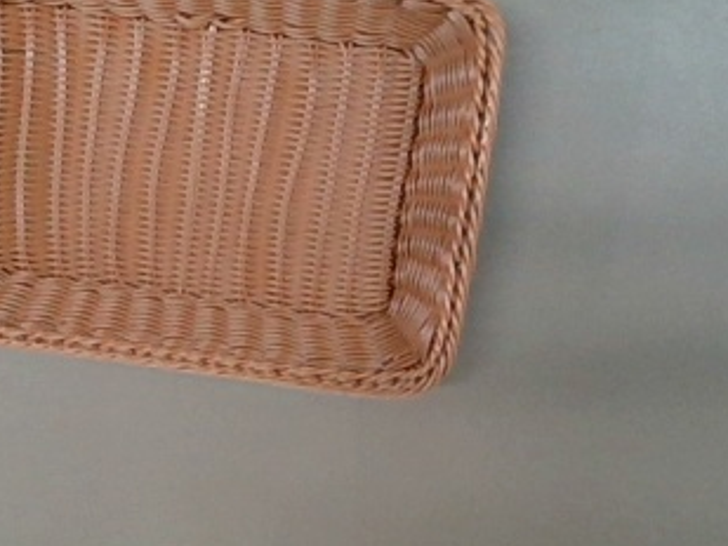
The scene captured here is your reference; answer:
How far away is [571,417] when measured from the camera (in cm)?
63.6

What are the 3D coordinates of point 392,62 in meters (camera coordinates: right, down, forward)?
(0.016, -0.132, 0.585)

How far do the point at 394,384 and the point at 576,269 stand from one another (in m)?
0.154

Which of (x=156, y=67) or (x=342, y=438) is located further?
(x=342, y=438)

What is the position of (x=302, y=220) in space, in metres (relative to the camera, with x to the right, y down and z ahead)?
(-0.041, -0.034, 0.595)

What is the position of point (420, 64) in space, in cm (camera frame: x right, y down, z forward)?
(3.4, -13.1, 58.6)

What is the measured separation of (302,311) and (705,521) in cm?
31.8

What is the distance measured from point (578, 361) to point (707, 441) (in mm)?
108

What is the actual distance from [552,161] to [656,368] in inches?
6.22

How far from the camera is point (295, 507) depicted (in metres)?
0.626

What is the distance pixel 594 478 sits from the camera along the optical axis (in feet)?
2.113

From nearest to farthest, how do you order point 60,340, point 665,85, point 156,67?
1. point 60,340
2. point 156,67
3. point 665,85

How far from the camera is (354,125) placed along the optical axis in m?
0.588

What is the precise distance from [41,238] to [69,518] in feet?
0.646

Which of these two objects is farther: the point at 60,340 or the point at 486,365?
the point at 486,365

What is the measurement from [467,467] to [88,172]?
1.059ft

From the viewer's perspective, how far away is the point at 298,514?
62.7cm

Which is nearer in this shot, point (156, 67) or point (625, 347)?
point (156, 67)

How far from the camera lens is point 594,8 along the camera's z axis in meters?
0.598

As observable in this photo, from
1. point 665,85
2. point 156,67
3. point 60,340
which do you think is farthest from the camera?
point 665,85

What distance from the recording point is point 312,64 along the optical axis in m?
0.580

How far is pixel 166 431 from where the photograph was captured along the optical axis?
2.001ft

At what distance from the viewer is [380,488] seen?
63.1cm
